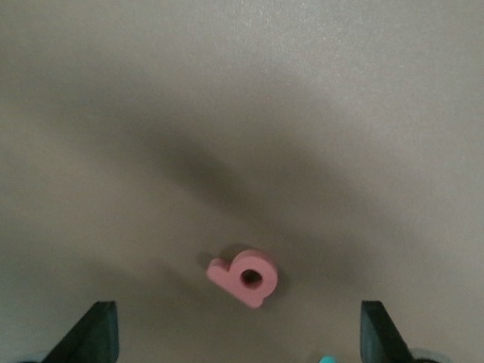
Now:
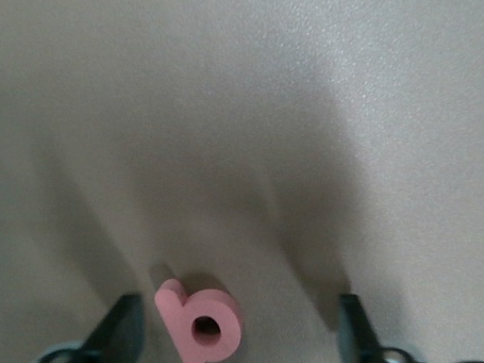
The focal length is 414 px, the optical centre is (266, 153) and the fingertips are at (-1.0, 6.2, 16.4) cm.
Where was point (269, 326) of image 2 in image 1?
[301, 263]
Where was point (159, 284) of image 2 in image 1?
[206, 266]
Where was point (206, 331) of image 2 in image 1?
[253, 280]
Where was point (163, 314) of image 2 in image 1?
[218, 282]
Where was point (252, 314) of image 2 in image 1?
[284, 257]
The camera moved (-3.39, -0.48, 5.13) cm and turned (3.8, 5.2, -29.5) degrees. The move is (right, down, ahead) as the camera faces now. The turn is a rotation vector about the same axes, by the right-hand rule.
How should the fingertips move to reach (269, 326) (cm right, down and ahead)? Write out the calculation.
Same point in image 1: (301, 263)
Lens distortion: small
Corrected for the turn = (301, 263) rotated by (-3.8, -5.2, 29.5) degrees = (198, 286)
Shift in x = 198 - 269 = -71 px
Pixels from centre = 198 - 266 = -68 px
Depth = (focal length * move right - pixels from centre * move ahead) / shift = (414 * (-3.39) - (-68) * 5.13) / (-71) = (-1403.46 - (-348.84)) / (-71) = -1054.62 / (-71) = 14.9 cm
Right of the camera = (x - centre x) * depth / focal length = (269 - 266) * 14.9 / 414 = 0.1 cm
Down from the camera = (y - centre y) * depth / focal length = (326 - 153) * 14.9 / 414 = 6.2 cm
Offset = (right, down, depth) - fingertips = (0.1, 6.2, 14.9) - (-1.0, 6.2, 16.4) = (1.1, 0.0, -1.5) cm
Between the fingers? yes
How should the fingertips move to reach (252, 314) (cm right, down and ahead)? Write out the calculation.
Same point in image 1: (284, 257)
Lens distortion: small
Corrected for the turn = (284, 257) rotated by (-3.8, -5.2, 29.5) degrees = (186, 272)
Shift in x = 186 - 252 = -66 px
Pixels from centre = 186 - 266 = -80 px
Depth = (focal length * move right - pixels from centre * move ahead) / shift = (414 * (-3.39) - (-80) * 5.13) / (-66) = (-1403.46 - (-410.4)) / (-66) = -993.06 / (-66) = 15.0 cm
Right of the camera = (x - centre x) * depth / focal length = (252 - 266) * 15.0 / 414 = -0.5 cm
Down from the camera = (y - centre y) * depth / focal length = (314 - 153) * 15.0 / 414 = 5.8 cm
Offset = (right, down, depth) - fingertips = (-0.5, 5.8, 15.0) - (-1.0, 6.2, 16.4) = (0.5, -0.4, -1.4) cm
Between the fingers? yes
